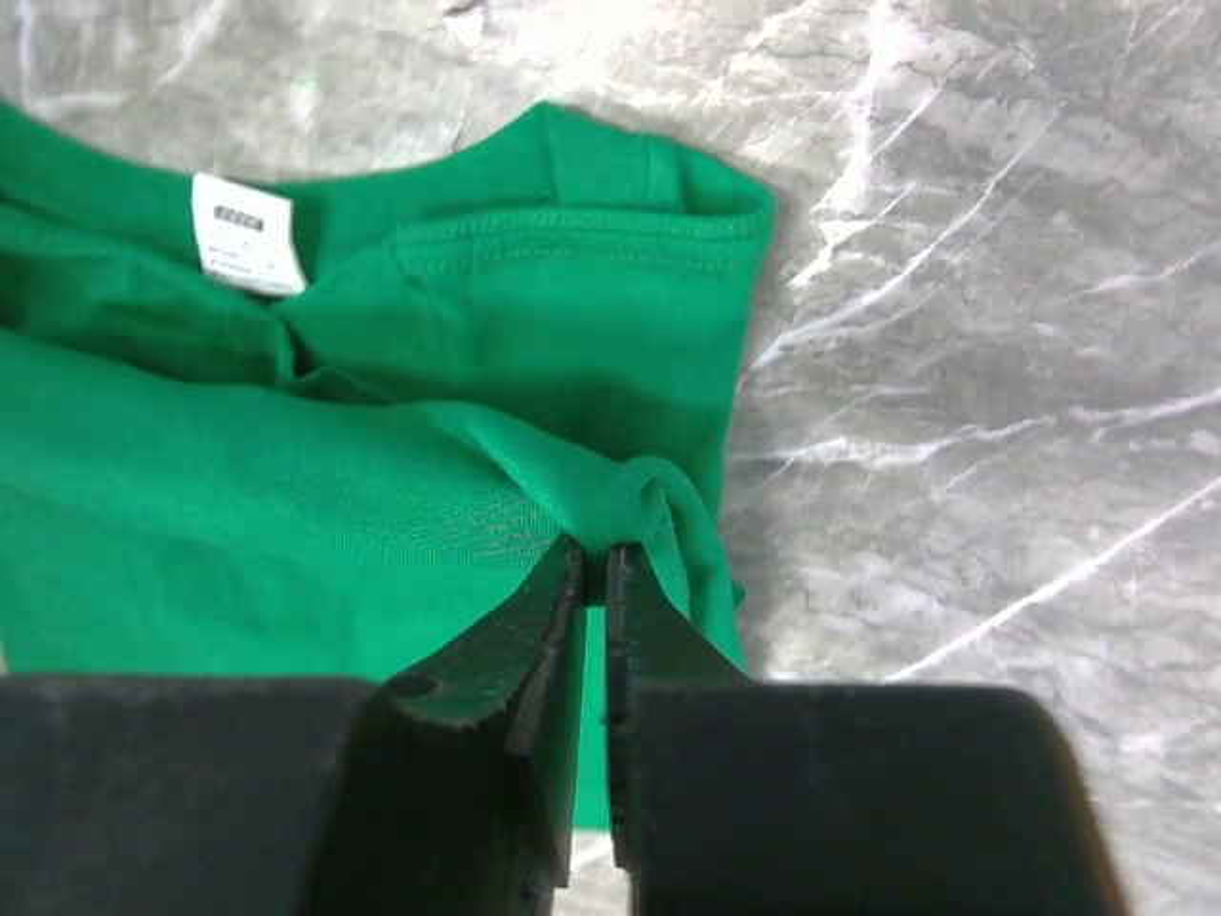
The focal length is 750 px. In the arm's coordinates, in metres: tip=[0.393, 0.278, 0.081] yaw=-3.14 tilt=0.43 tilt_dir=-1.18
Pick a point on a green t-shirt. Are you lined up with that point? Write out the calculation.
Green t-shirt: pixel (256, 485)
Going straight down, the gripper lands at: (640, 438)
Error right in the picture ≈ -0.081 m
Error up in the picture ≈ 0.001 m
Picture right, in the arm's axes = (cos(yaw), sin(yaw)) = (cos(-3.14), sin(-3.14)) = (-1.000, -0.002)
Picture up, in the arm's axes = (-sin(yaw), cos(yaw)) = (0.002, -1.000)
Move = error right * picture right + error up * picture up = -0.081 * (-1.000, -0.002) + 0.001 * (0.002, -1.000) = (0.081, -0.001) m
Goal = tip + move = (0.393, 0.278) + (0.081, -0.001) = (0.474, 0.277) m
Distance to move = sqrt(0.081^2 + (-0.001)^2) = 0.081 m
Lined up (within 0.02 m)? 0.081 >= 0.02, so no
